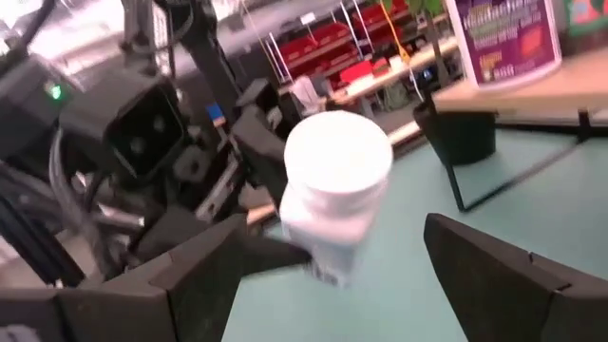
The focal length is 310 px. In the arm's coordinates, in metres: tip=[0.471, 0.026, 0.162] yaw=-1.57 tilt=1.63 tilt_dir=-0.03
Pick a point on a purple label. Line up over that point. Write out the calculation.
Purple label: at (505, 24)
Spot straight below the gripper: (335, 223)
Offset right in the image: about 0.158 m
Offset up in the image: about 0.142 m
Image right, in the arm's axes = (cos(yaw), sin(yaw)) = (cos(-1.57), sin(-1.57)) = (0.001, -1.000)
Image up, in the arm's axes = (-sin(yaw), cos(yaw)) = (1.000, 0.001)
Move = offset right * image right + offset up * image up = 0.158 * (0.001, -1.000) + 0.142 * (1.000, 0.001) = (0.142, -0.158) m
New position = tip + move = (0.471, 0.026) + (0.142, -0.158) = (0.613, -0.132) m
Distance to move = sqrt(0.142^2 + (-0.158)^2) = 0.212 m
Lined up to begin with (within 0.02 m)? 0.212 >= 0.02, so no
